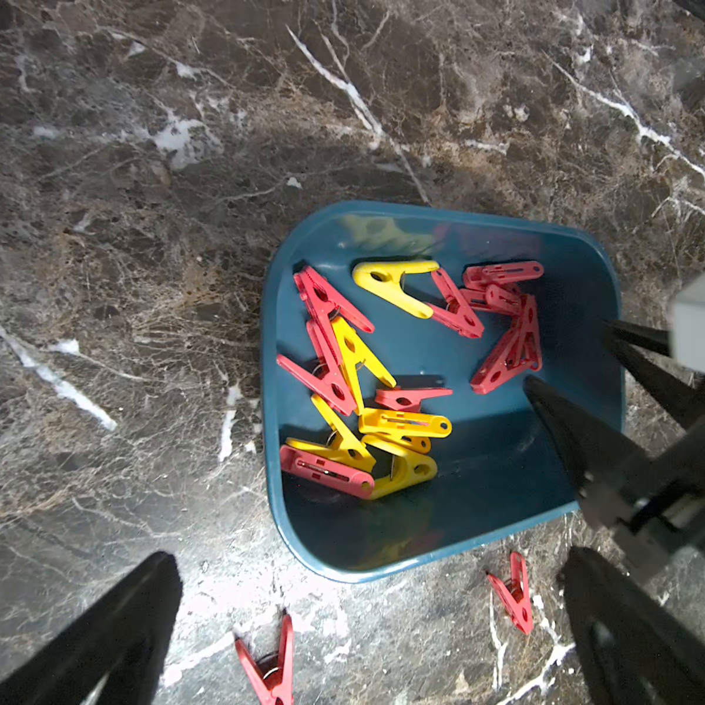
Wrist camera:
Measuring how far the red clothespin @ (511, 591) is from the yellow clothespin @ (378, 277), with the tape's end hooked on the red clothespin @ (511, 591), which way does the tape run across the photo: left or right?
Left
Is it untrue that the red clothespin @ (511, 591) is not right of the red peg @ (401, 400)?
Yes
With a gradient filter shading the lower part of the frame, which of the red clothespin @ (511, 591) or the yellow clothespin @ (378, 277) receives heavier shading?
The red clothespin
